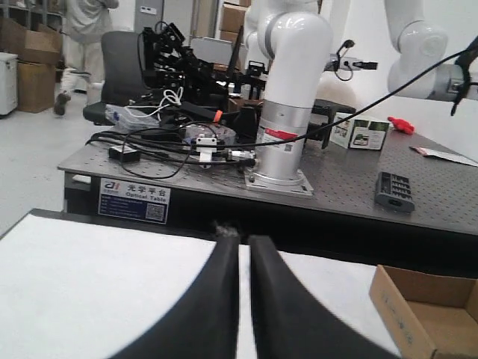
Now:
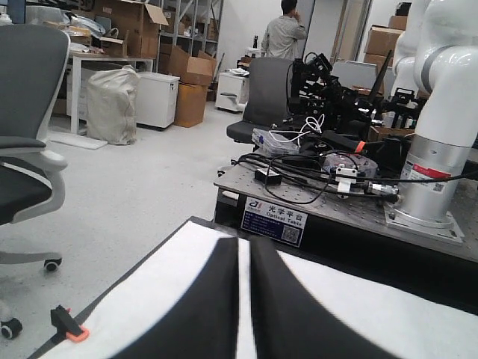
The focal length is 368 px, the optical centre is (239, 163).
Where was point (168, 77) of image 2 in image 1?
[2, 54]
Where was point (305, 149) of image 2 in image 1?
[164, 122]
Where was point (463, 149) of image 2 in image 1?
[305, 110]
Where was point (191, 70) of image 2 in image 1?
[31, 46]
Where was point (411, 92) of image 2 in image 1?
[262, 64]
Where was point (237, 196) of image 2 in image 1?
[89, 179]
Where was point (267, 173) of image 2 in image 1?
[122, 150]
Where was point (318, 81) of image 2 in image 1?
[173, 53]
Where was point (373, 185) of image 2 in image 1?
[232, 152]
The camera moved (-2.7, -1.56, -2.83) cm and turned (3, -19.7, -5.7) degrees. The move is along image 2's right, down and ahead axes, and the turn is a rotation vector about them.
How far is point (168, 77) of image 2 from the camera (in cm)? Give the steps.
Match in image 1: (2, 54)
Lens distortion: small
Without the rotation = (2, 54) rotated by (-3, 19.7, 5.7) degrees = (164, 74)
Disparity in x = 164 - 168 = -4 px, too small to triangulate
Depth by eye ≈ 458.9 cm
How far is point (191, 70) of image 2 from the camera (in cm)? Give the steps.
Match in image 1: (31, 46)
Lens distortion: small
Without the rotation = (31, 46) rotated by (-3, 19.7, 5.7) degrees = (187, 67)
Disparity in x = 187 - 191 = -4 px, too small to triangulate
Depth by eye ≈ 502.6 cm
